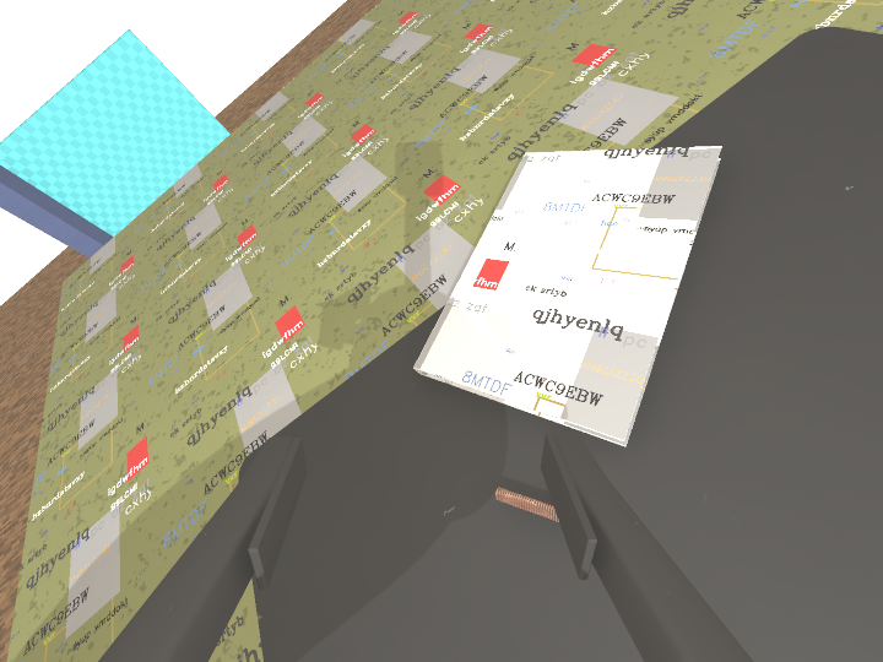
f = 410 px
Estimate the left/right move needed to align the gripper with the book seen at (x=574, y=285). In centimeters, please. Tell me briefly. 8.2cm to the right, roughly.
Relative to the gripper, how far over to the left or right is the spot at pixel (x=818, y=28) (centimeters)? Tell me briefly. For the spot at pixel (x=818, y=28): 24.3cm to the right.
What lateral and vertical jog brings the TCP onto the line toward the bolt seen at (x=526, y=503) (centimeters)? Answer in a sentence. Shift it 4.4cm to the right and 7.0cm down.
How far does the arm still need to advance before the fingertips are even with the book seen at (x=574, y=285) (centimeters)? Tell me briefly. Estimated 12.5cm.
